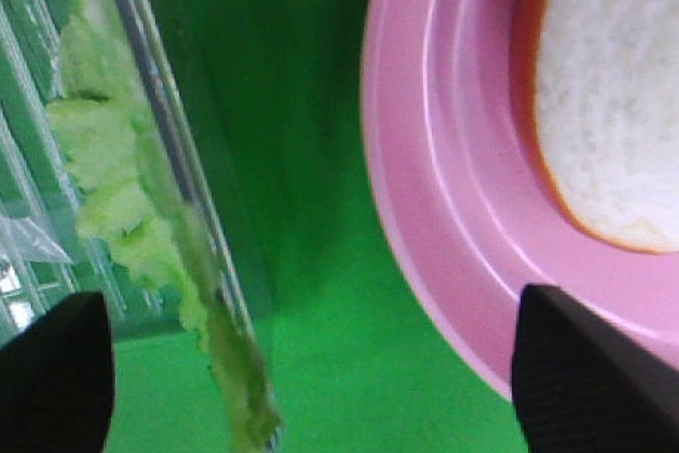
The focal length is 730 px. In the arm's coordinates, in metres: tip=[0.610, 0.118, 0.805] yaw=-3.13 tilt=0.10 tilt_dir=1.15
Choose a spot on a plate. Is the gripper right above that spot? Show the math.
Plate: at (475, 231)
Where the gripper would land: (317, 150)
Gap right in the picture ~ 0.039 m
Gap up in the picture ~ -0.013 m
Picture right, in the arm's axes = (cos(yaw), sin(yaw)) = (cos(-3.13), sin(-3.13)) = (-1.000, -0.012)
Picture up, in the arm's axes = (-sin(yaw), cos(yaw)) = (0.012, -1.000)
Move = gap right * picture right + gap up * picture up = 0.039 * (-1.000, -0.012) + (-0.013) * (0.012, -1.000) = (-0.039, 0.013) m
Target = tip + move = (0.610, 0.118) + (-0.039, 0.013) = (0.571, 0.131) m
Length of the move = sqrt((-0.039)**2 + 0.013**2) = 0.041 m
Lined up (within 0.02 m)? 0.041 >= 0.02, so no
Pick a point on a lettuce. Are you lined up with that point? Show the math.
Lettuce: at (126, 196)
Where the gripper would land: (317, 150)
Gap right in the picture ~ -0.048 m
Gap up in the picture ~ -0.012 m
Picture right, in the arm's axes = (cos(yaw), sin(yaw)) = (cos(-3.13), sin(-3.13)) = (-1.000, -0.012)
Picture up, in the arm's axes = (-sin(yaw), cos(yaw)) = (0.012, -1.000)
Move = gap right * picture right + gap up * picture up = -0.048 * (-1.000, -0.012) + (-0.012) * (0.012, -1.000) = (0.048, 0.013) m
Target = tip + move = (0.610, 0.118) + (0.048, 0.013) = (0.658, 0.131) m
Length of the move = sqrt(0.048**2 + 0.013**2) = 0.050 m
Lined up (within 0.02 m)? 0.050 >= 0.02, so no
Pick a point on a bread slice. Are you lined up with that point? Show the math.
Bread slice: at (648, 36)
Where the gripper would land: (317, 150)
Gap right in the picture ~ 0.064 m
Gap up in the picture ~ 0.039 m
Picture right, in the arm's axes = (cos(yaw), sin(yaw)) = (cos(-3.13), sin(-3.13)) = (-1.000, -0.012)
Picture up, in the arm's axes = (-sin(yaw), cos(yaw)) = (0.012, -1.000)
Move = gap right * picture right + gap up * picture up = 0.064 * (-1.000, -0.012) + 0.039 * (0.012, -1.000) = (-0.064, -0.040) m
Target = tip + move = (0.610, 0.118) + (-0.064, -0.040) = (0.546, 0.078) m
Length of the move = sqrt((-0.064)**2 + (-0.040)**2) = 0.075 m
Lined up (within 0.02 m)? 0.075 >= 0.02, so no
